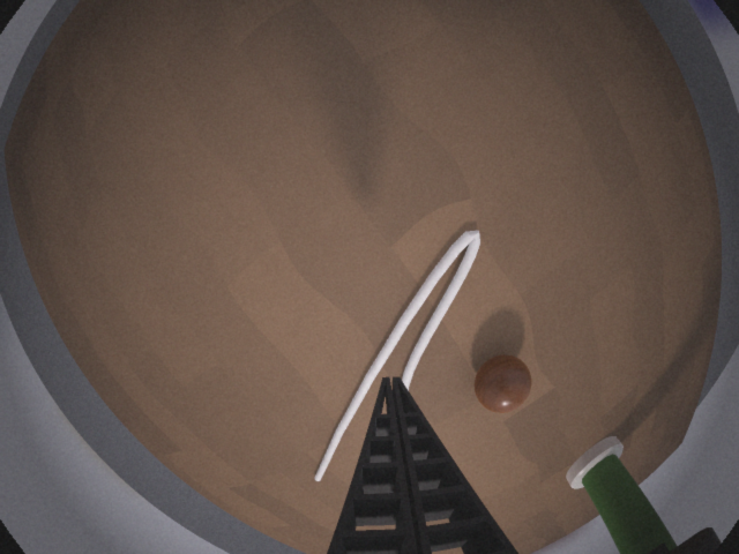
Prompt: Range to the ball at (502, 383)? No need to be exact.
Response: 14 cm

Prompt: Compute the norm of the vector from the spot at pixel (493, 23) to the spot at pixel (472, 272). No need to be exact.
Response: 17 cm

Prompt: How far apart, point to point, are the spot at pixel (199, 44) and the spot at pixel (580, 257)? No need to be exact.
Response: 31 cm

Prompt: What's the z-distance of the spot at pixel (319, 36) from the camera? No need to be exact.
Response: 12 cm

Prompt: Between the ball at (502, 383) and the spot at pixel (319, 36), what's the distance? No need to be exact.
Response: 24 cm

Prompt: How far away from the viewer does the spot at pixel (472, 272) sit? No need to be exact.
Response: 16 cm

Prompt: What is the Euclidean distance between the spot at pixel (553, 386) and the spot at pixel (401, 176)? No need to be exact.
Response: 21 cm

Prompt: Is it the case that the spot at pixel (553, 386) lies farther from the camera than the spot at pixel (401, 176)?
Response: yep

